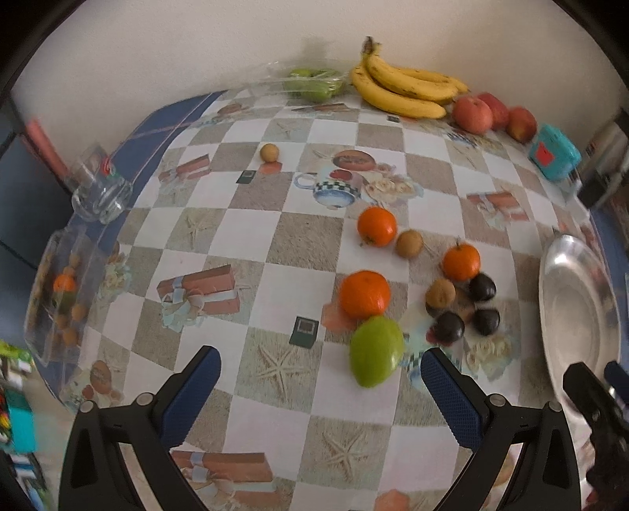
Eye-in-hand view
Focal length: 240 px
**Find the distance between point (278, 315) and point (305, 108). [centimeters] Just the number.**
33.9

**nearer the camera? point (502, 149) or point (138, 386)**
point (138, 386)

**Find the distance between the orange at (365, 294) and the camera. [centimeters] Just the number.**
17.1

